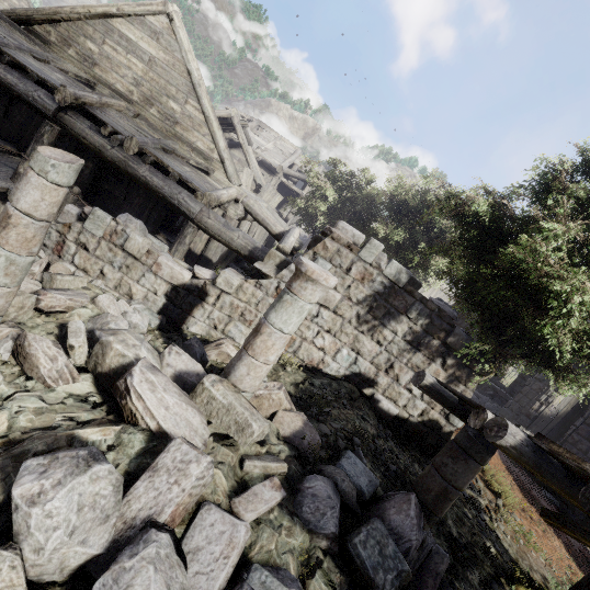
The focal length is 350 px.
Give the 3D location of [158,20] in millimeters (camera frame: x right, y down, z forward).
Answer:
(-4037, -8079, 10270)

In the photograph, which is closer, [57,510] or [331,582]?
[57,510]

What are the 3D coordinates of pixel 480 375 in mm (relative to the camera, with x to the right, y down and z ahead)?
(3842, 1675, 7427)

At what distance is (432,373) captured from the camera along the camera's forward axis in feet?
25.5

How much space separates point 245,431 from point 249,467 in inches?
15.6

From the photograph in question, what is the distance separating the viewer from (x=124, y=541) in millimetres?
2785

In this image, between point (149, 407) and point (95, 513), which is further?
point (149, 407)

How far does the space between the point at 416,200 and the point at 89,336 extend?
1905 cm

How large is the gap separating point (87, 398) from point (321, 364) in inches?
182

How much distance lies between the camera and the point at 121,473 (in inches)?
130

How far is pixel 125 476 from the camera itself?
3306mm

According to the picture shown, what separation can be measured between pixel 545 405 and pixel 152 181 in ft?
54.2

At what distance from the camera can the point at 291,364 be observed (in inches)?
292

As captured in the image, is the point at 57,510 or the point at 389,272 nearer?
the point at 57,510

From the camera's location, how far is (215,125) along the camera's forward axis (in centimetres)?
1073

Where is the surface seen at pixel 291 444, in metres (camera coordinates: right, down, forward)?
(-0.07, 2.13, 4.97)

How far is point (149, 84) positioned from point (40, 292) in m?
8.30

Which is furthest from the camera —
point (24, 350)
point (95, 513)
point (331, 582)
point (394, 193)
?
point (394, 193)

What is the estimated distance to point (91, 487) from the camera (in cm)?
281

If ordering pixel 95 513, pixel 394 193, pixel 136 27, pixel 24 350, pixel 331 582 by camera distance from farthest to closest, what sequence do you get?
1. pixel 394 193
2. pixel 136 27
3. pixel 24 350
4. pixel 331 582
5. pixel 95 513

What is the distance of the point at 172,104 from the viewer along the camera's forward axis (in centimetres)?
1070

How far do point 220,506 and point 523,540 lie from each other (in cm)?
816

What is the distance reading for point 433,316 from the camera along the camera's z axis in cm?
751
